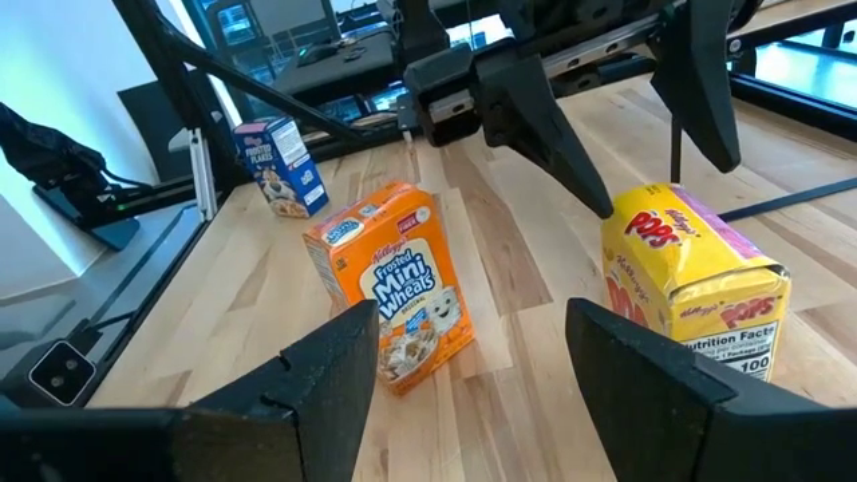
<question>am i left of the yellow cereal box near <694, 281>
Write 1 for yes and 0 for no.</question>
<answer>1</answer>
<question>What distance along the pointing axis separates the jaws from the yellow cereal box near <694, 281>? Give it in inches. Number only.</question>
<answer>1.7</answer>
